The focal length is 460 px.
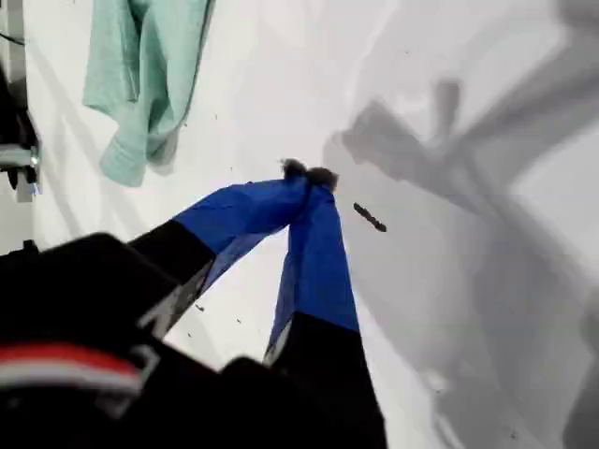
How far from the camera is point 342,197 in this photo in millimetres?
179

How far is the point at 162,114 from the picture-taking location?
0.878ft

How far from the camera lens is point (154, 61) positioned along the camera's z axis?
25.1cm
